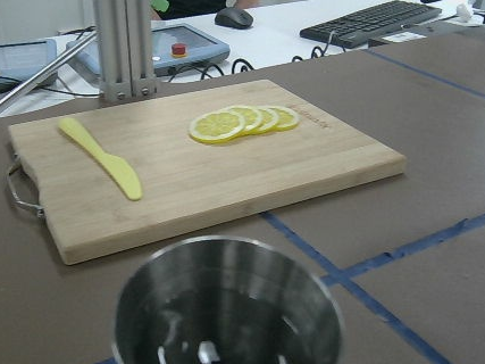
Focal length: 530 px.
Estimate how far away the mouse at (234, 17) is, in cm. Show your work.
Actual size ≈ 9.7 cm
Opposite edges: (215, 14), (252, 21)
Apparent size = √((252 - 215)² + (21 - 14)²) = 38 px
Depth = focal length × actual size / apparent size = 530 × 9.7 / 38 = 135.3 cm
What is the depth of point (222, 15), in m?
1.344
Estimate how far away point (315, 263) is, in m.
0.391
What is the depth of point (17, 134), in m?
0.544
